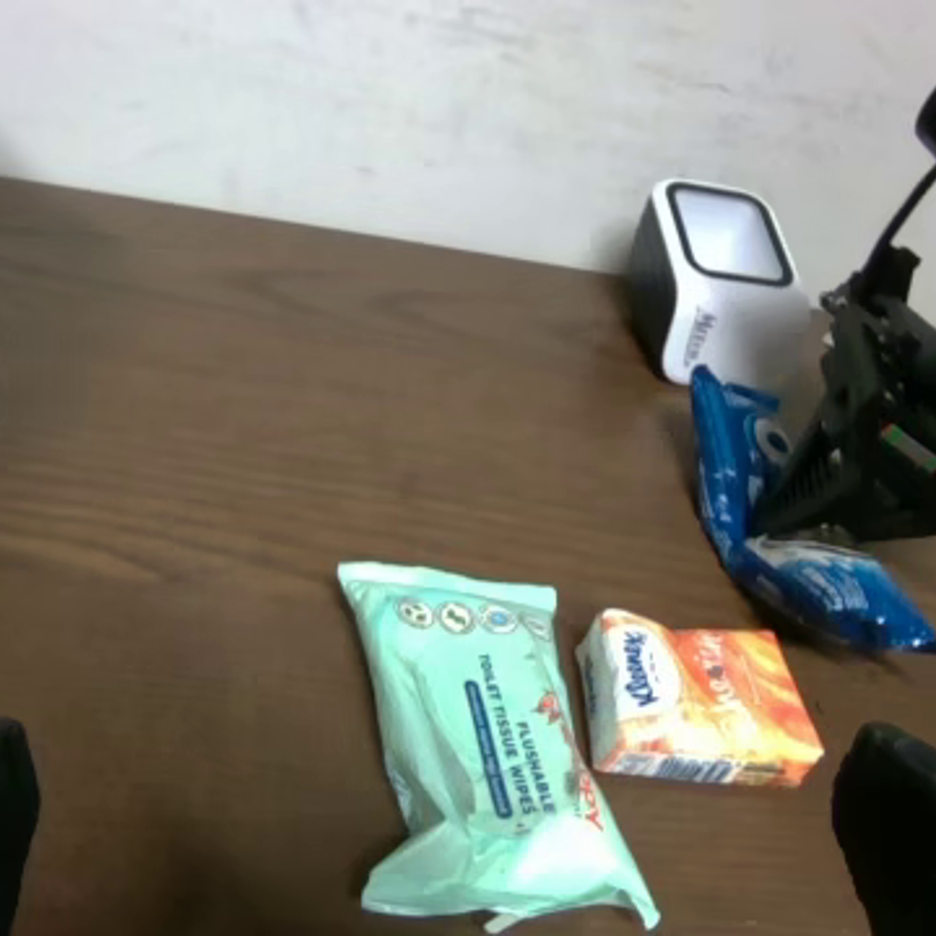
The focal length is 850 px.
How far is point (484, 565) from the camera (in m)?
0.354
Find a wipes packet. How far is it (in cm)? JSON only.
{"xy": [513, 848], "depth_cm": 23.0}
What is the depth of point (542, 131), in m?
0.562
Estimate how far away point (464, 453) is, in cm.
41.2
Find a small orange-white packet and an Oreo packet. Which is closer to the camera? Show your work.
Small orange-white packet: at (698, 716), depth ~ 27.7 cm
Oreo packet: at (825, 586), depth ~ 33.9 cm
Comparison: 27.7 < 33.9
Closer: small orange-white packet
